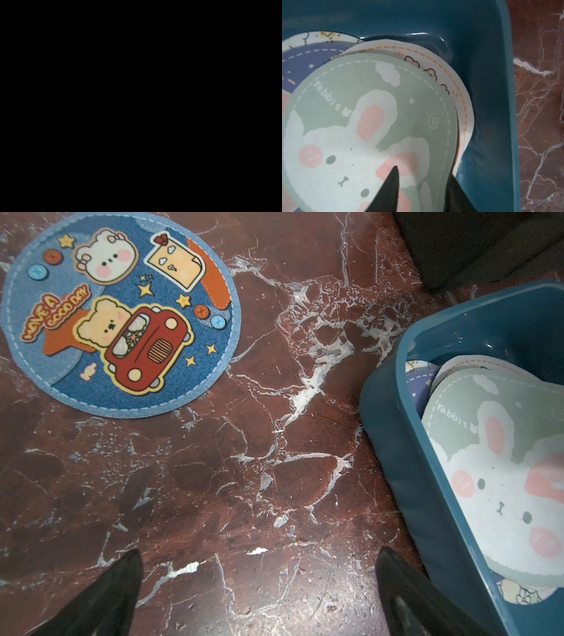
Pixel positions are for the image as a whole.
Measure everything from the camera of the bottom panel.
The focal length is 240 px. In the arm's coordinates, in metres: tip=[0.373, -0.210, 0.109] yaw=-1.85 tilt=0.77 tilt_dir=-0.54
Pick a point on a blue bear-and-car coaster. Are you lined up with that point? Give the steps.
Blue bear-and-car coaster: pixel (120, 318)
Spot straight below the gripper: (229, 526)
Error right in the picture ≈ -0.096 m
Error up in the picture ≈ 0.153 m
Picture right, in the arm's axes = (cos(yaw), sin(yaw)) = (cos(-1.85), sin(-1.85)) = (-0.276, -0.961)
Picture up, in the arm's axes = (-sin(yaw), cos(yaw)) = (0.961, -0.276)
Move = error right × picture right + error up × picture up = -0.096 × (-0.276, -0.961) + 0.153 × (0.961, -0.276) = (0.174, 0.050) m
Target = tip + move = (0.373, -0.210) + (0.174, 0.050) = (0.547, -0.160) m
Distance to move = √(0.174² + 0.050²) = 0.181 m
Lined up (within 0.02 m)? 0.181 ≥ 0.02, so no
